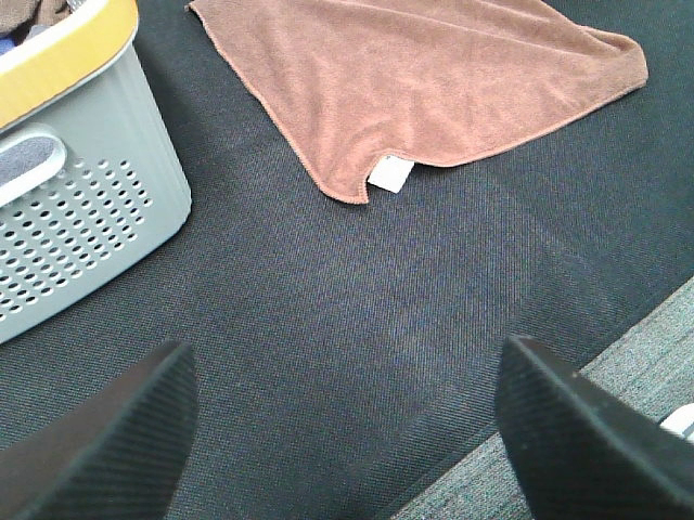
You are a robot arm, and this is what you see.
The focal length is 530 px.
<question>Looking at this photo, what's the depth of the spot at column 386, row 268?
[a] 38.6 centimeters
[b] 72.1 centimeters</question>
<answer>a</answer>
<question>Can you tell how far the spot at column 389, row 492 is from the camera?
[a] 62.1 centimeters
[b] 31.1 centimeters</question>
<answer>b</answer>
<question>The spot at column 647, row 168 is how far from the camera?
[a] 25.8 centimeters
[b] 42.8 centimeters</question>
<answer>b</answer>
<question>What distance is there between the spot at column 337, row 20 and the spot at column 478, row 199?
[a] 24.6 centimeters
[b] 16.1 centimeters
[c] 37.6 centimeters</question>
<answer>a</answer>
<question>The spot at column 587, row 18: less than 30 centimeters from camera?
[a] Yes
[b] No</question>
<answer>b</answer>
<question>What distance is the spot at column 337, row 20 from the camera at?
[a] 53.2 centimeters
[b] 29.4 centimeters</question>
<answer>a</answer>
